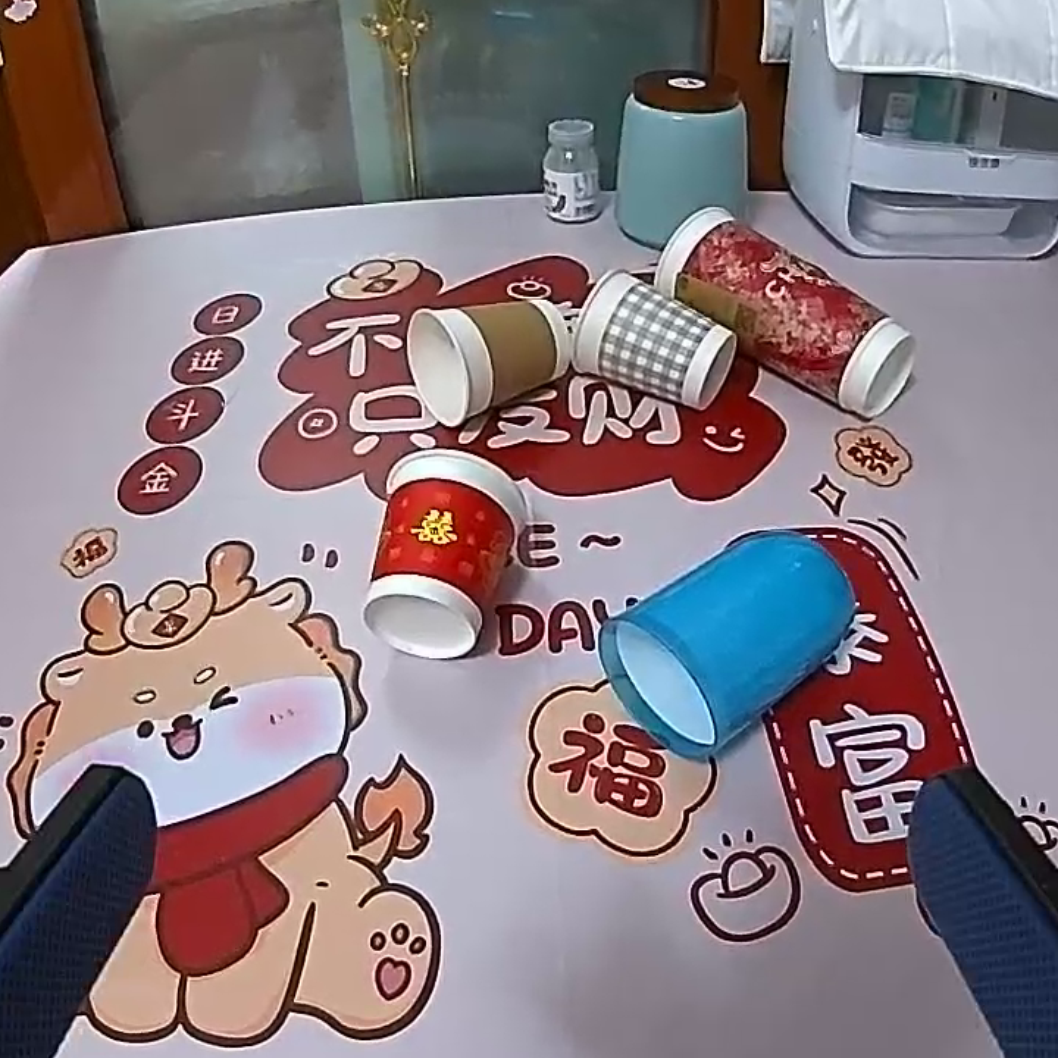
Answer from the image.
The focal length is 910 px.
If an editor dragged the two together until they overlapped, respecting occlusion by depth, which of the blue plastic cup at column 729, row 638 or the dark lid would get covered?

The dark lid

If the gold character were mistakenly moved to exactly where the tall red floral cup at column 788, row 312 is, would it shift to the left or right?

Right

Stretching a string straight from the camera to each, which of the tall red floral cup at column 788, row 312 or the blue plastic cup at column 729, row 638 needs less string?

The blue plastic cup

Scanning the image column by column from right to left, which do you reach first, the gold character or the blue plastic cup at column 729, row 638?

The blue plastic cup

Someone ordered these by distance from the lens, farthest first: the gold character, then the dark lid. Is that correct or wrong?

Wrong

If this photo were rotated 90 degrees clockwise, would the tall red floral cup at column 788, row 312 be above or below the brown sleeved paper cup at column 487, row 359?

Below

